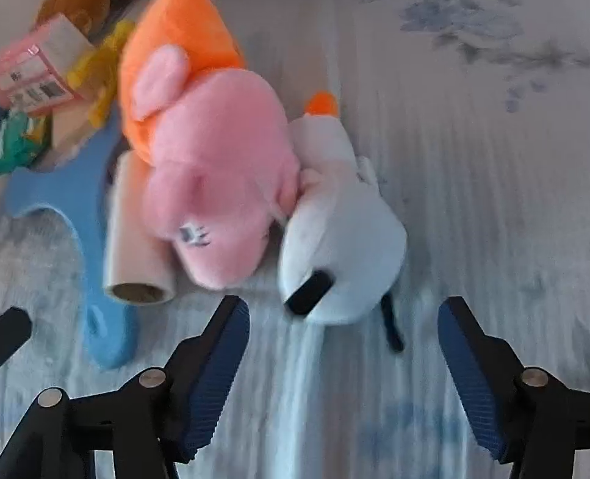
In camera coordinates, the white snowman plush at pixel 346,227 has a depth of 16.1 cm.
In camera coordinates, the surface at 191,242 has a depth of 18.9 cm.
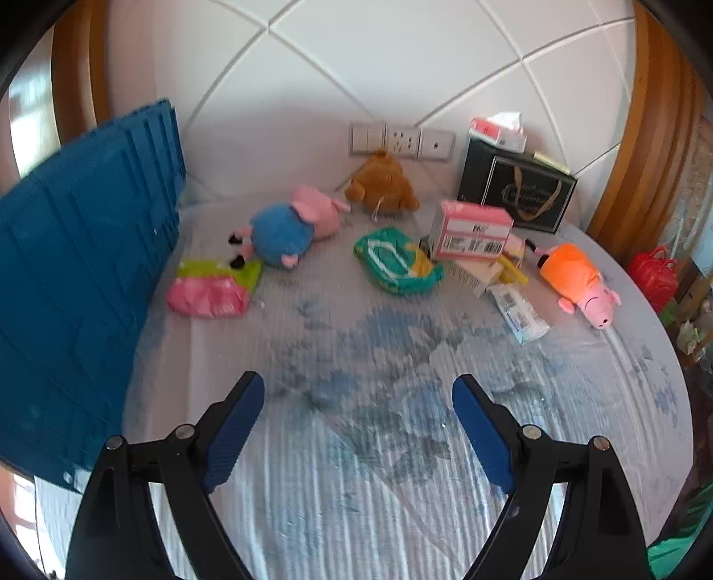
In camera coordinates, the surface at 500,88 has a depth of 44.1 cm.
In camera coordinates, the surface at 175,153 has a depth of 36.5 cm.
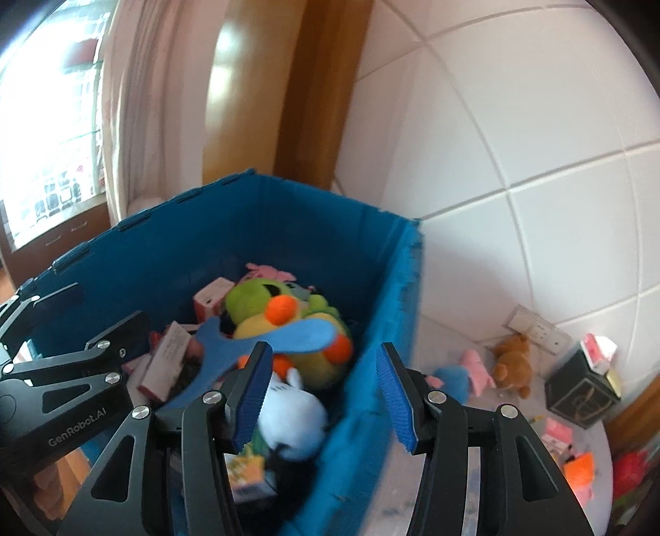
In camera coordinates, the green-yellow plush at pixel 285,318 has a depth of 31.7 cm.
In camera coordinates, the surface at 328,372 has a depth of 33.5 cm.
